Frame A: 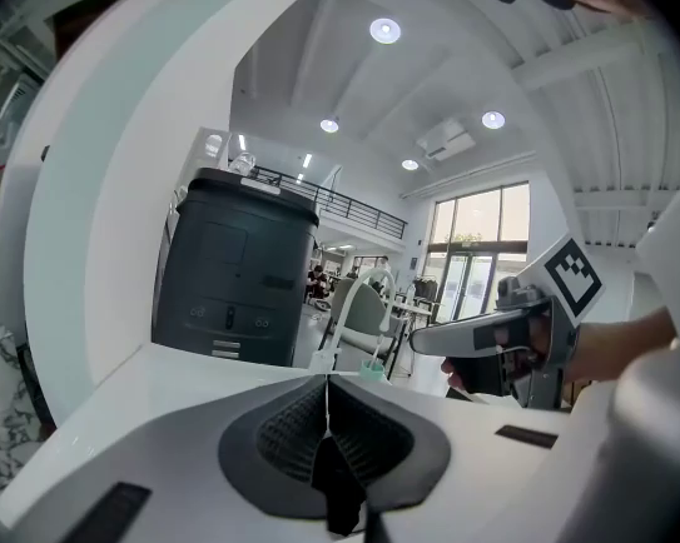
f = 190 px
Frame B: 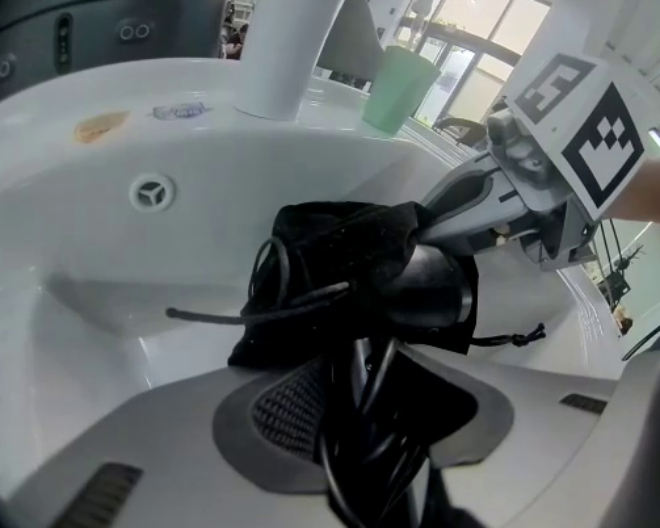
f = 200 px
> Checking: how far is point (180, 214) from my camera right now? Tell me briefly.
Estimated at 0.12m.
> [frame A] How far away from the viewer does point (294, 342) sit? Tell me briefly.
0.75m, roughly.
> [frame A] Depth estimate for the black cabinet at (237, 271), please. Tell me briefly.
It's roughly 0.58m from the lens.
